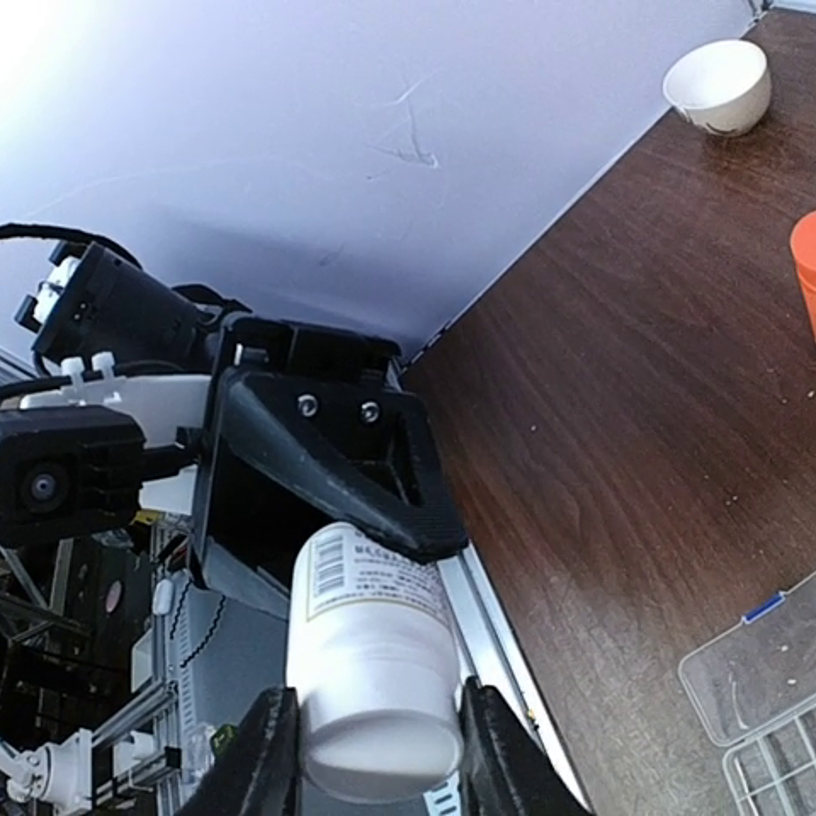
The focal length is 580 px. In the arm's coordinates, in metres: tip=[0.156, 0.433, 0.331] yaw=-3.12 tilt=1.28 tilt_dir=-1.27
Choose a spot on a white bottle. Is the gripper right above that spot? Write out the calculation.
White bottle: pixel (373, 658)
Spot straight below the gripper: (380, 712)
Offset right in the picture: about 0.007 m
Offset up in the picture: about 0.006 m
Picture right, in the arm's axes = (cos(yaw), sin(yaw)) = (cos(-3.12), sin(-3.12)) = (-1.000, -0.022)
Picture up, in the arm's axes = (-sin(yaw), cos(yaw)) = (0.022, -1.000)
Move = offset right * picture right + offset up * picture up = 0.007 * (-1.000, -0.022) + 0.006 * (0.022, -1.000) = (-0.007, -0.006) m
Goal = tip + move = (0.156, 0.433) + (-0.007, -0.006) = (0.149, 0.427) m
Length of the move = sqrt((-0.007)^2 + (-0.006)^2) = 0.009 m
Lined up (within 0.02 m)? 0.009 < 0.02, so yes
